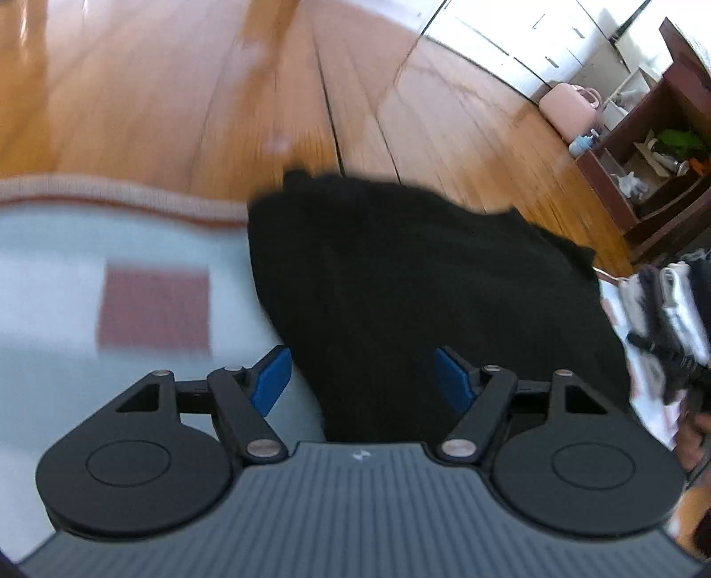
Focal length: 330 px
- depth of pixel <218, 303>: 16.5 centimeters
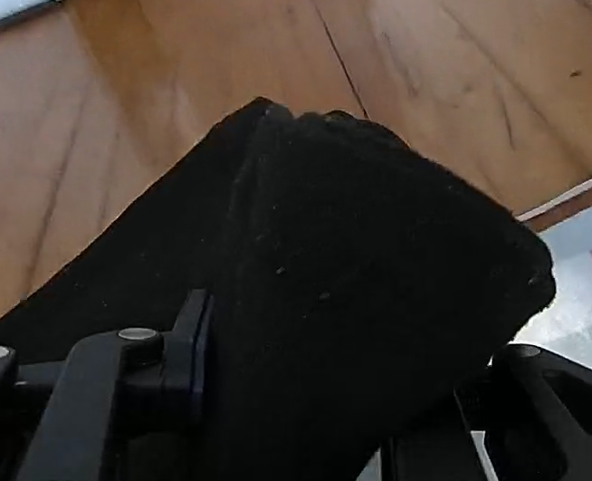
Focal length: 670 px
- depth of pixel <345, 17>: 78.9 centimeters
